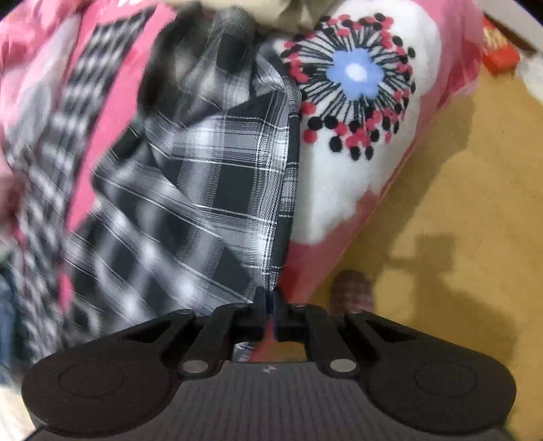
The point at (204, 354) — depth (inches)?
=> From the viewpoint of this photo, the point at (204, 354) is 2.4 inches away.
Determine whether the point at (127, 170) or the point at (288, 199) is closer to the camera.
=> In the comparison between the point at (127, 170) and the point at (288, 199), the closer to the camera is the point at (288, 199).
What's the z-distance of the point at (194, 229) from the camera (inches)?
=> The z-distance from the camera to the point at (194, 229) is 7.0 inches.
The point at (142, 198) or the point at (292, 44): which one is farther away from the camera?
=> Between the point at (142, 198) and the point at (292, 44), the greater distance from the camera belongs to the point at (142, 198).
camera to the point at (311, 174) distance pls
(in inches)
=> The distance from the camera to the point at (311, 174) is 6.0 inches.
